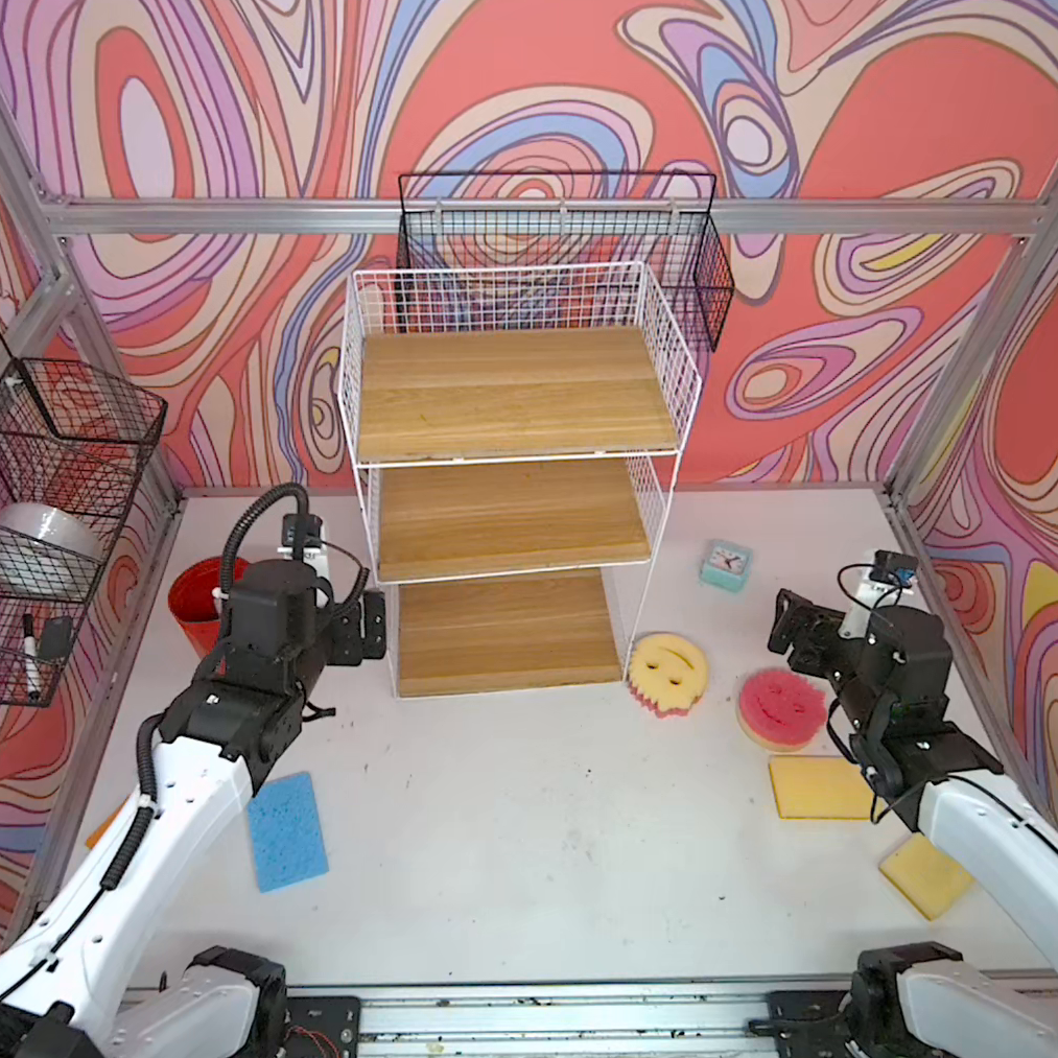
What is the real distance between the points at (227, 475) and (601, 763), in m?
0.762
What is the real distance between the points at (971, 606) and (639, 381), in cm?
68.7
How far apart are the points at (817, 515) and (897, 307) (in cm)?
34.2
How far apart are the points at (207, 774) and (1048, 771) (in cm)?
98.7
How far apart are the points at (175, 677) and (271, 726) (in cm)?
52.1
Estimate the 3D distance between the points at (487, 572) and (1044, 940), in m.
0.547
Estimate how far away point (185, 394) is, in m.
1.133
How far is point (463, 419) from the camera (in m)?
0.720
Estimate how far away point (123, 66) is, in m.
0.810
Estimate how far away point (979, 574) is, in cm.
109.4
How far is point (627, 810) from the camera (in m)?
0.902
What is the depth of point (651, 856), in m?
0.867
